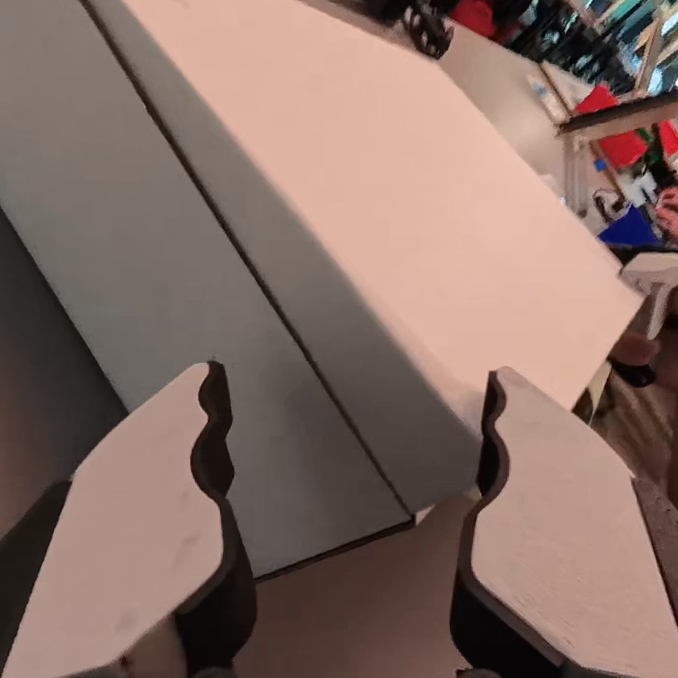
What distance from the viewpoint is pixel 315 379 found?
158 millimetres

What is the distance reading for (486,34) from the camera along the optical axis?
4265mm

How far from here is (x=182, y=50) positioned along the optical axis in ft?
0.570

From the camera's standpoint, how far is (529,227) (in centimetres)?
28.4

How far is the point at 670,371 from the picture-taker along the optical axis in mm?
431

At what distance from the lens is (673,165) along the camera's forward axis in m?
3.468

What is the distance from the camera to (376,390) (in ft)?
0.482

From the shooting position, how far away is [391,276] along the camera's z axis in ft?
0.527
